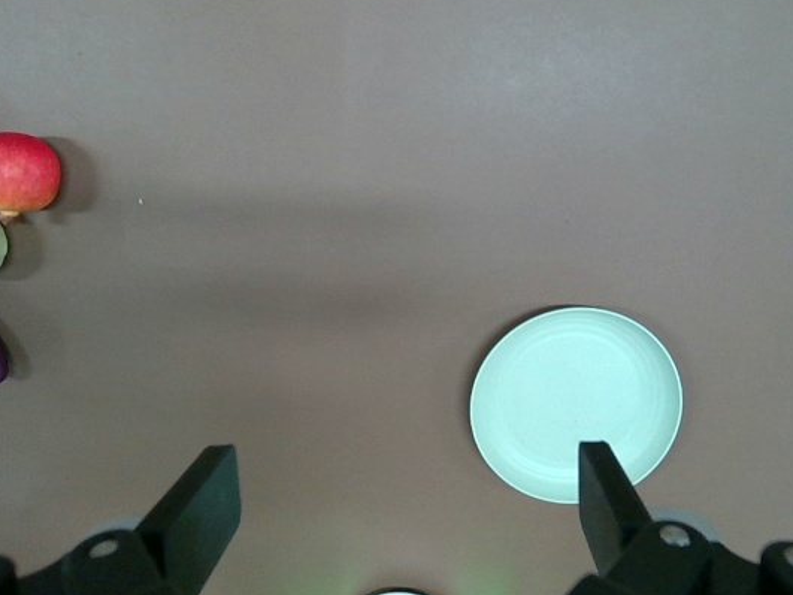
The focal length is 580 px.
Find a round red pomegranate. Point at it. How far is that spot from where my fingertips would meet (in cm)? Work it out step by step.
Where the fingertips would meet: at (409, 453), depth: about 16.4 cm
Round red pomegranate: at (14, 169), depth: about 52.9 cm
Ahead = object depth - fingertip depth = 52.9 - 16.4 = 36.5 cm
Right of the fingertips: about -38.9 cm
Down from the fingertips: about -12.8 cm
Distance = sqrt(ahead^2 + right^2 + down^2) = sqrt(36.5^2 + (-38.9)^2 + (-12.8)^2) = 54.9 cm
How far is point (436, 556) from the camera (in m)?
0.677
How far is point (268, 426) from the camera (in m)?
0.646
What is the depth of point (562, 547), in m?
0.673
